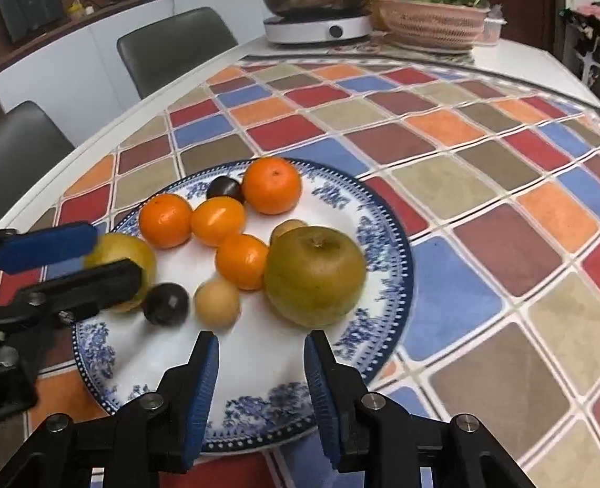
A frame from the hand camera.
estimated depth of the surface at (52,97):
69.0 centimeters
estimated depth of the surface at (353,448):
6.5 centimeters
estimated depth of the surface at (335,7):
52.6 centimeters
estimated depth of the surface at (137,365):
15.1 centimeters
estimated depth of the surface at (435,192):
23.0 centimeters
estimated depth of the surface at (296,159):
25.3 centimeters
